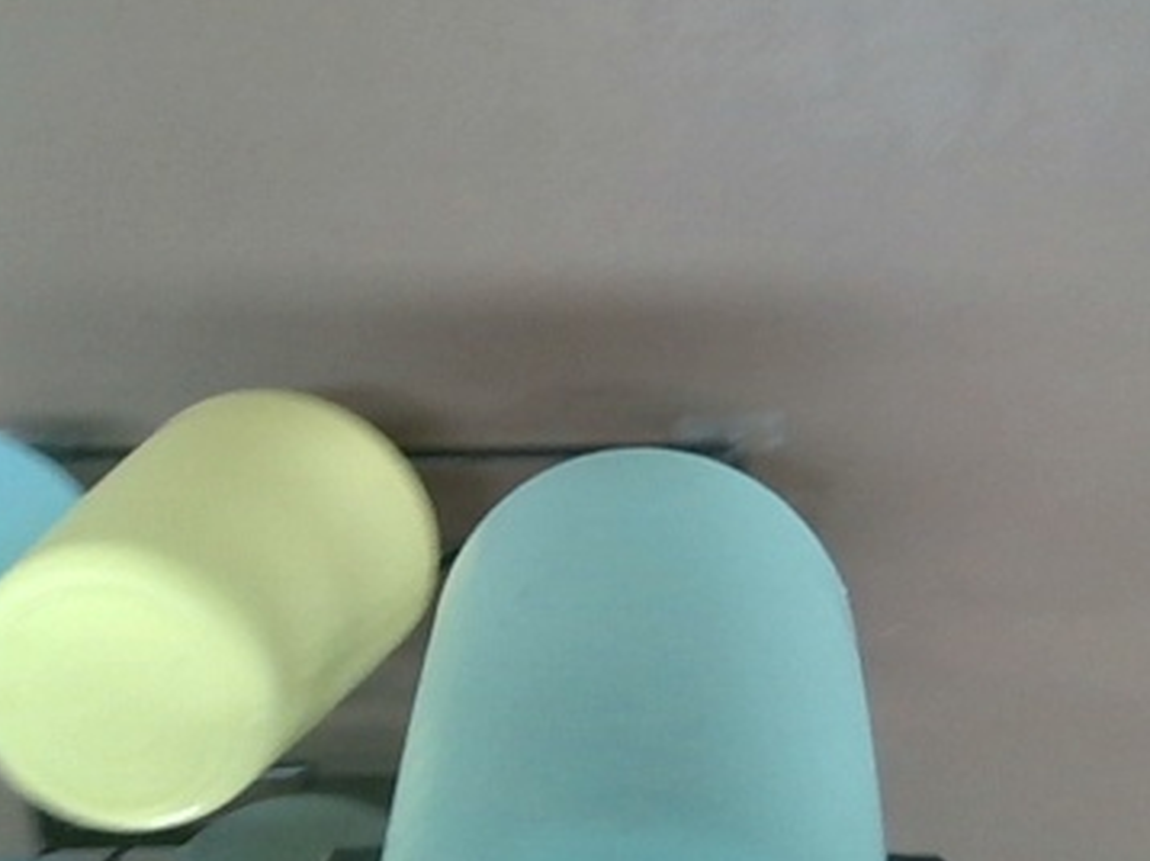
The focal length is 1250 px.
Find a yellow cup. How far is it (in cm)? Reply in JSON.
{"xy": [252, 560], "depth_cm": 23.5}
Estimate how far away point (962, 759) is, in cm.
40.3
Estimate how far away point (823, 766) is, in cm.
15.2
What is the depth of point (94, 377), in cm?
37.0
